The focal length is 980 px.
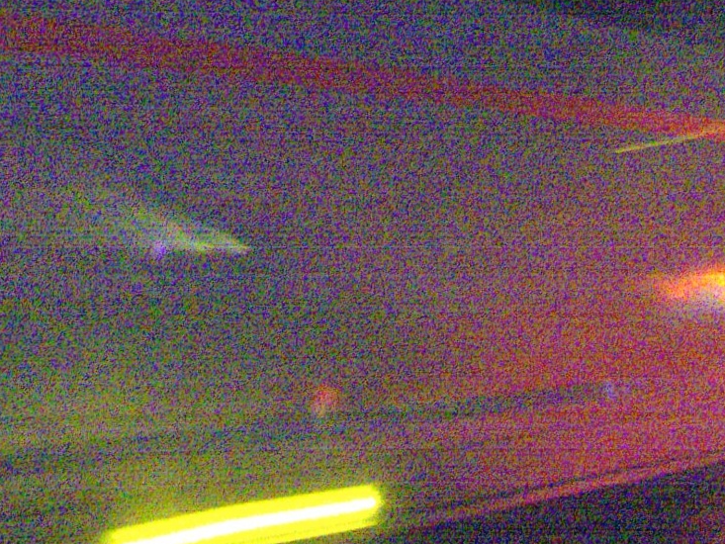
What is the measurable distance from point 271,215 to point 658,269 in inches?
55.1

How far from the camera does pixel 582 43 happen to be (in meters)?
2.86

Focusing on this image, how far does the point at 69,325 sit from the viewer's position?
2.06 metres

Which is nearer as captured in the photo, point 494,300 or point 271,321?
point 271,321

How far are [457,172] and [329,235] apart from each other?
0.45 meters

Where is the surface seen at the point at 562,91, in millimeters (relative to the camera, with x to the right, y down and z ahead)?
(592, -514, 2833)

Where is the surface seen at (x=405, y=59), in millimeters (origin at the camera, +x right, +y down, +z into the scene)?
(113, -524, 2507)

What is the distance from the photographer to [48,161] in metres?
2.05

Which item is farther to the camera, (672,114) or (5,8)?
(672,114)

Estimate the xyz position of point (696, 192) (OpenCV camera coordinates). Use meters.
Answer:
(1.12, -0.25, 3.16)

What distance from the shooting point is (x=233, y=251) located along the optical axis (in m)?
2.27

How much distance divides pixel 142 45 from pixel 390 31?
0.65 metres

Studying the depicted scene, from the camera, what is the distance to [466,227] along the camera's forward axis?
2645mm

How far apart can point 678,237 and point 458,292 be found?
0.93 m

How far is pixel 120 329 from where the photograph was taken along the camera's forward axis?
6.99 feet

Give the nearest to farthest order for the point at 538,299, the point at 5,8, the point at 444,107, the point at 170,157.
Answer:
the point at 5,8, the point at 170,157, the point at 444,107, the point at 538,299

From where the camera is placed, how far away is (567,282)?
2852 millimetres

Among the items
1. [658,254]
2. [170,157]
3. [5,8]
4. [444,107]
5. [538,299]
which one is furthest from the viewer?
[658,254]

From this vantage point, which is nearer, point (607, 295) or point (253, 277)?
point (253, 277)

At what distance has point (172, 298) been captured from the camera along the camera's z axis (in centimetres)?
218

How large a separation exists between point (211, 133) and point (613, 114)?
1324 mm

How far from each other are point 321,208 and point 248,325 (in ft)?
1.07

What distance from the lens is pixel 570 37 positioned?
9.40ft
